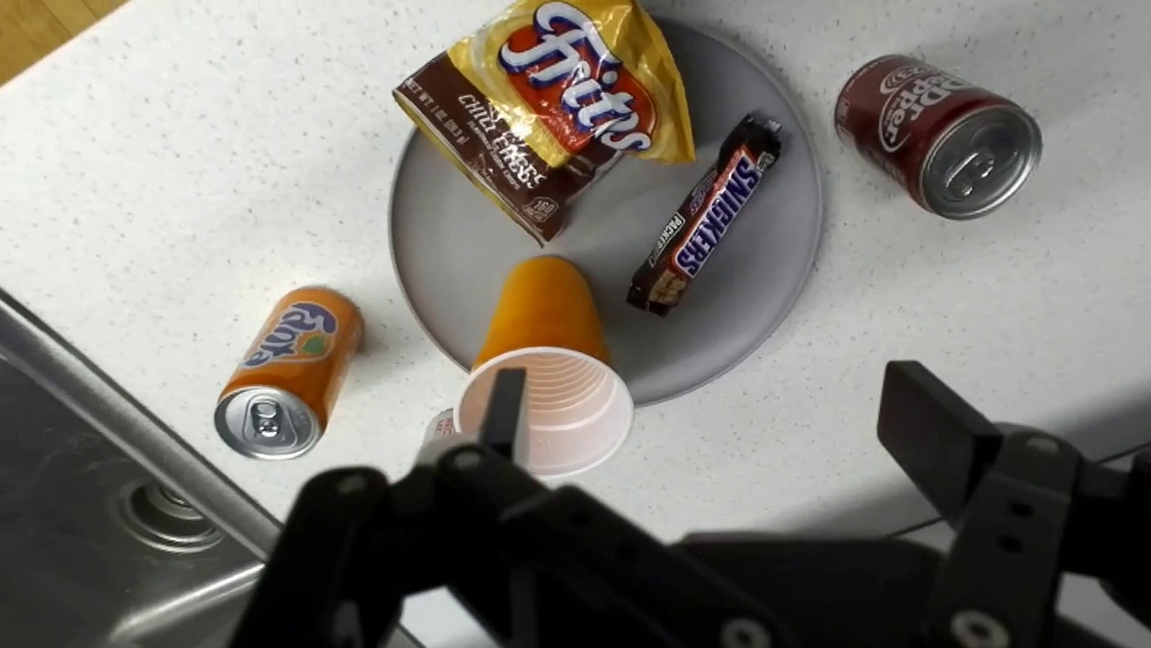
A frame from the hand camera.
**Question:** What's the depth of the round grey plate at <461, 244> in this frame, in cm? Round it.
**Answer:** 41 cm.

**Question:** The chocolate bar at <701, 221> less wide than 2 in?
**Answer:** Yes.

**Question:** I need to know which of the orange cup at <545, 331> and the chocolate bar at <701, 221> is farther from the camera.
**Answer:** The chocolate bar.

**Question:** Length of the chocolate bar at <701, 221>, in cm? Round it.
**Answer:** 14 cm.

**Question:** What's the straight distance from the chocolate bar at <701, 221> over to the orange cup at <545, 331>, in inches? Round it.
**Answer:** 5 in.

